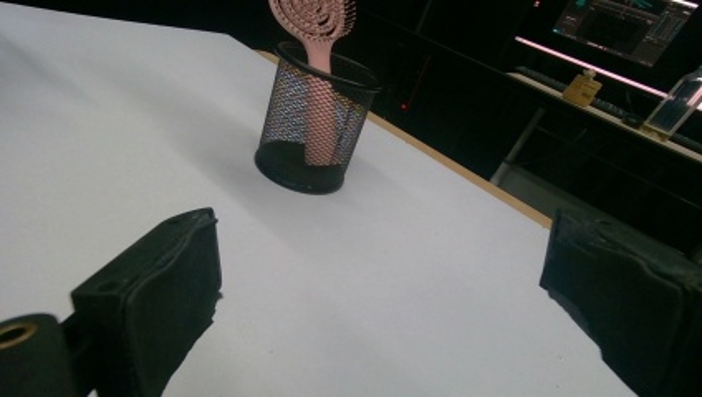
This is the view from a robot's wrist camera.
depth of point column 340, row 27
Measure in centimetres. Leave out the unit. 29.7
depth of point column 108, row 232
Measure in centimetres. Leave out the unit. 19.8
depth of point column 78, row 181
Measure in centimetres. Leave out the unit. 22.2
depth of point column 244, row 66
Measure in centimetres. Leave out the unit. 52.6
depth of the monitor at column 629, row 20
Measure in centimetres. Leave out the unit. 127.7
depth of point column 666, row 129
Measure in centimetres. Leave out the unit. 106.4
